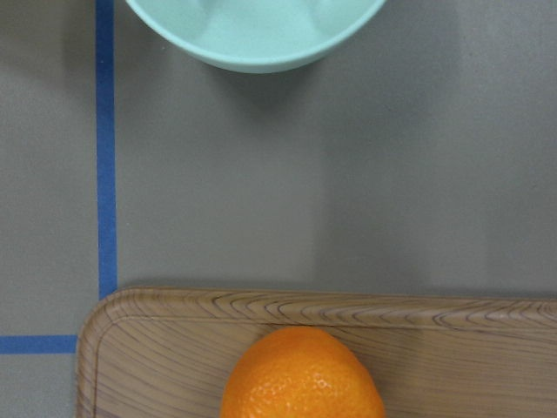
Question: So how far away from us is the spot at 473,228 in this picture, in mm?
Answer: 221 mm

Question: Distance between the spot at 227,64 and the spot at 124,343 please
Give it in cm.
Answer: 14.6 cm

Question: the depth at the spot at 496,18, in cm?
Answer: 22.4 cm

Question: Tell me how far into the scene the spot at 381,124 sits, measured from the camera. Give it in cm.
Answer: 22.2 cm

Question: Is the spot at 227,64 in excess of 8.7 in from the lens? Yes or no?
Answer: No

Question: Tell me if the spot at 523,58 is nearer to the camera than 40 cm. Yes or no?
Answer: Yes

